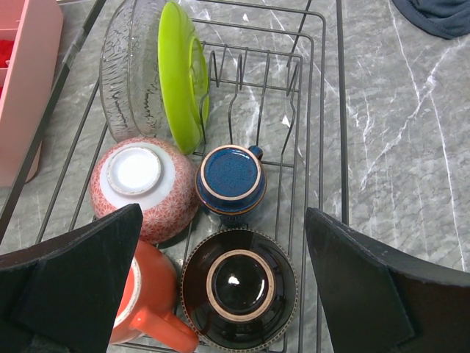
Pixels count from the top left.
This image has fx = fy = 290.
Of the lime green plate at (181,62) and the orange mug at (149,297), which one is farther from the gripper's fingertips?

lime green plate

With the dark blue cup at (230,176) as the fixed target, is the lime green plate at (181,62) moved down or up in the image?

down

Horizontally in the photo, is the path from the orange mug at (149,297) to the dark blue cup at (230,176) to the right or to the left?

right

